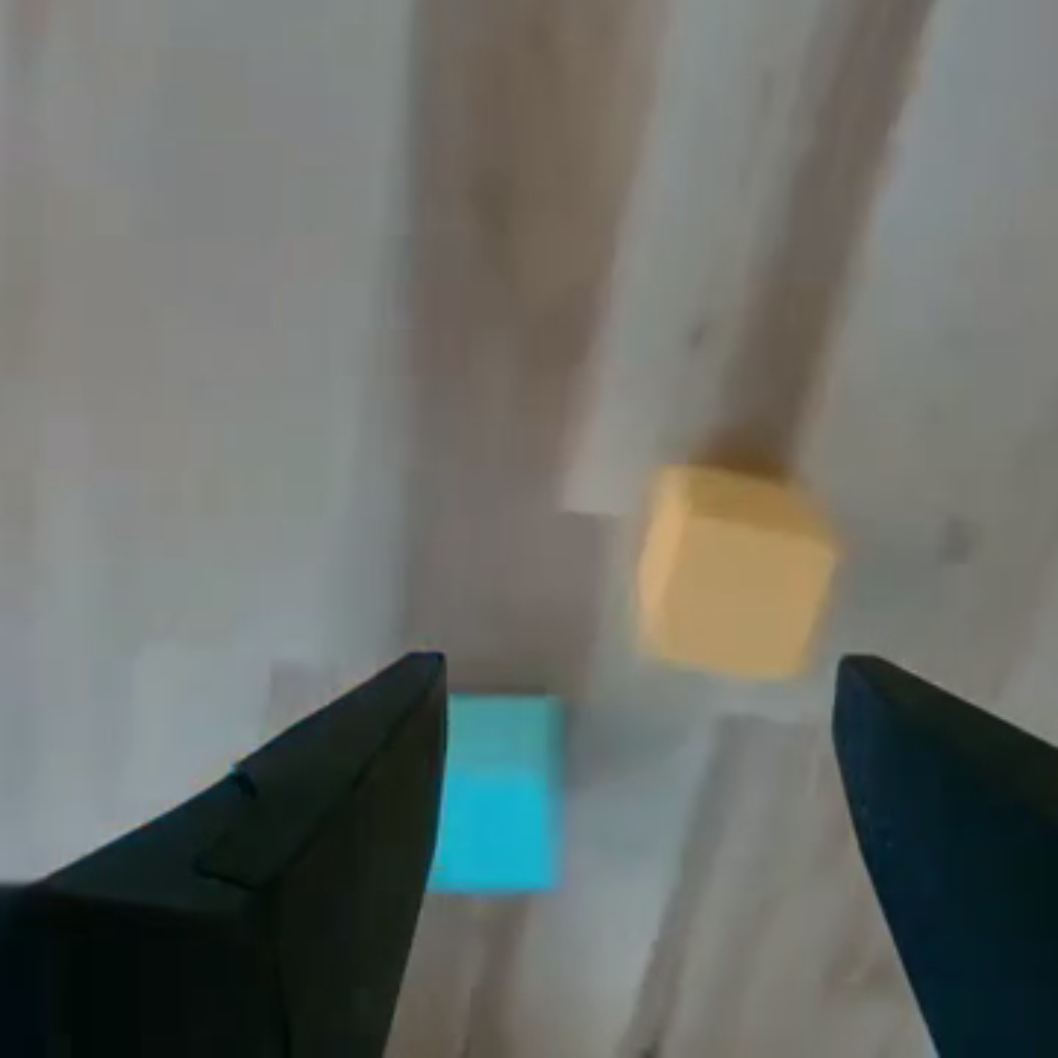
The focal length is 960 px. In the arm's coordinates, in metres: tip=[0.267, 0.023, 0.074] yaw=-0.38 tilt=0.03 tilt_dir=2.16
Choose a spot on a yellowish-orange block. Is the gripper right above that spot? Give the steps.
Yellowish-orange block: pixel (736, 568)
Spot straight below the gripper: (632, 484)
Gap right in the image ≈ 0.018 m
Gap up in the image ≈ -0.007 m
Image right, in the arm's axes = (cos(yaw), sin(yaw)) = (cos(-0.38), sin(-0.38)) = (0.929, -0.371)
Image up, in the arm's axes = (-sin(yaw), cos(yaw)) = (0.371, 0.929)
Move = gap right × image right + gap up × image up = 0.018 × (0.929, -0.371) + (-0.007) × (0.371, 0.929) = (0.014, -0.013) m
New position = tip + move = (0.267, 0.023) + (0.014, -0.013) = (0.281, 0.010) m
Length of the move = √(0.014² + (-0.013)²) = 0.019 m
Lined up (within 0.02 m)? 0.019 < 0.02, so yes
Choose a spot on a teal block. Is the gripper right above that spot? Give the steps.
Teal block: pixel (501, 792)
Spot straight below the gripper: (632, 484)
Gap right in the image ≈ -0.026 m
Gap up in the image ≈ -0.053 m
Image right, in the arm's axes = (cos(yaw), sin(yaw)) = (cos(-0.38), sin(-0.38)) = (0.929, -0.371)
Image up, in the arm's axes = (-sin(yaw), cos(yaw)) = (0.371, 0.929)
Move = gap right × image right + gap up × image up = -0.026 × (0.929, -0.371) + (-0.053) × (0.371, 0.929) = (-0.044, -0.040) m
New position = tip + move = (0.267, 0.023) + (-0.044, -0.040) = (0.223, -0.017) m
Length of the move = √((-0.044)² + (-0.040)²) = 0.059 m
Lined up (within 0.02 m)? 0.059 ≥ 0.02, so no
